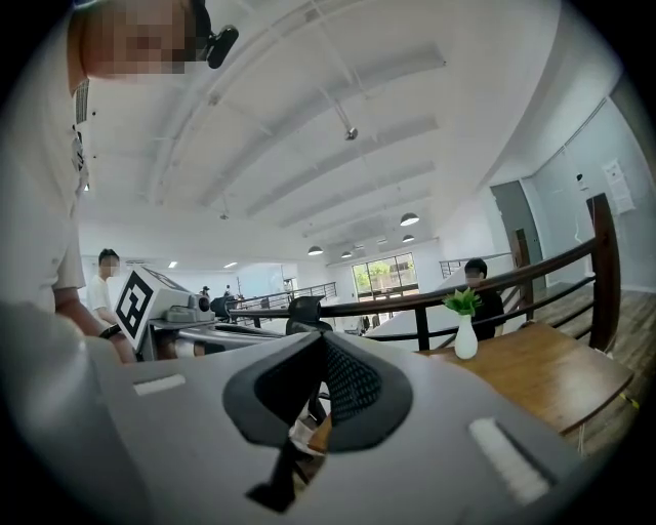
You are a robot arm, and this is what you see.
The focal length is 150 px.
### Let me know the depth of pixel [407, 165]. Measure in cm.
The range from the camera to pixel [407, 165] is 372.4 cm.

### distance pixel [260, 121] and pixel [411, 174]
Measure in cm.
Measured point to point, pixel [260, 121] and pixel [411, 174] are 418.8 cm apart.

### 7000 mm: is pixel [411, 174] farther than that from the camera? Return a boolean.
False

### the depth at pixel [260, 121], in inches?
The distance between the lens and pixel [260, 121] is 79.5 in.

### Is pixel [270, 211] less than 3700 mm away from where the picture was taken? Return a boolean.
False

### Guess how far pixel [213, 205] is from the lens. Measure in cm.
Pixel [213, 205] lies at roughly 385.2 cm from the camera.

